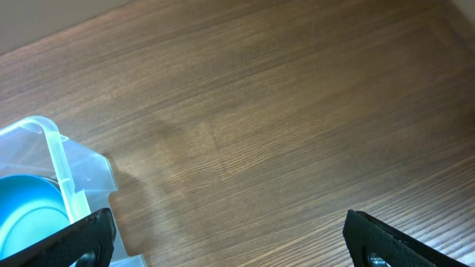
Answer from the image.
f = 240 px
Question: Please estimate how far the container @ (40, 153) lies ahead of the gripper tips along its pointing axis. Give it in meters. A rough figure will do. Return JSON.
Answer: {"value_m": 0.20}

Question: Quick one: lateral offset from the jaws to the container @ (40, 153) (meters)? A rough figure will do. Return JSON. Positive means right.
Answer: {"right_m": -0.26}

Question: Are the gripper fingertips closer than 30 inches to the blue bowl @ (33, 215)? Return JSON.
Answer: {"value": true}

